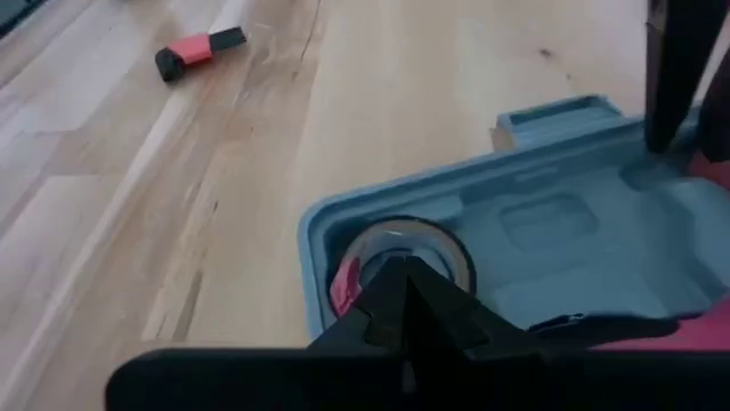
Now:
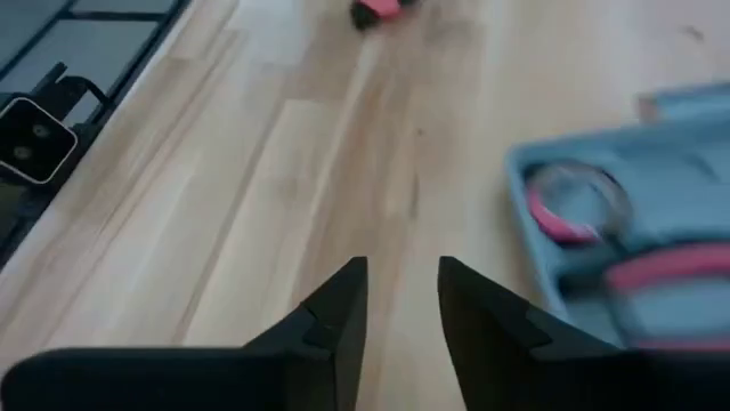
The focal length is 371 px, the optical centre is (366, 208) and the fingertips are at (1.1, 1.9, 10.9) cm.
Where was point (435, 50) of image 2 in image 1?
[256, 96]
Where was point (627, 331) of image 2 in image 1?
out of view
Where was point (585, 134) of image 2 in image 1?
[416, 176]
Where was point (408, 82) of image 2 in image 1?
[215, 141]
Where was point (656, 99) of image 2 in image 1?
[505, 123]
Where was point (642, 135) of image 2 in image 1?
[491, 170]
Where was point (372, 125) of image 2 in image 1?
[154, 201]
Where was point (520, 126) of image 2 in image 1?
[347, 175]
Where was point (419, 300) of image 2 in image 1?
out of view
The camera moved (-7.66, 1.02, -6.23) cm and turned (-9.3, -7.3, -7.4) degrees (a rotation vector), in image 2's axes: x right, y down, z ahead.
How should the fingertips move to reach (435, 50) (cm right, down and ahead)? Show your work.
Match in image 1: (256, 96)
Lens distortion: small
Corrected for the turn = (256, 96) rotated by (9.3, 7.3, 7.4) degrees = (320, 19)
Parallax in x = 320 - 435 = -115 px
Pixels from centre = 320 - 366 = -46 px
Depth = (focal length × move right - pixels from centre × move ahead) / parallax = (371 × (-7.66) - (-46) × (-6.23)) / (-115) = (-2841.86 - 286.58) / (-115) = -3128.44 / (-115) = 27.2 cm
Right of the camera = (x - centre x) × depth / focal length = (435 - 366) × 27.2 / 371 = 5.1 cm
Down from the camera = (y - centre y) × depth / focal length = (50 - 208) × 27.2 / 371 = -11.6 cm
Offset = (right, down, depth) - fingertips = (5.1, -11.6, 27.2) - (1.1, 1.9, 10.9) = (4.0, -13.5, 16.3) cm
Between the fingers? no
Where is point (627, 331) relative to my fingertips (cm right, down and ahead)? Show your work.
Match in image 1: out of view, so can't triangulate
Depth ≈ 15.3 cm
Right of the camera ≈ 10.9 cm
Down from the camera ≈ 5.2 cm
Offset = (right, down, depth) - fingertips = (10.9, 5.2, 15.3) - (1.1, 1.9, 10.9) = (9.8, 3.3, 4.4) cm
Between the fingers? no
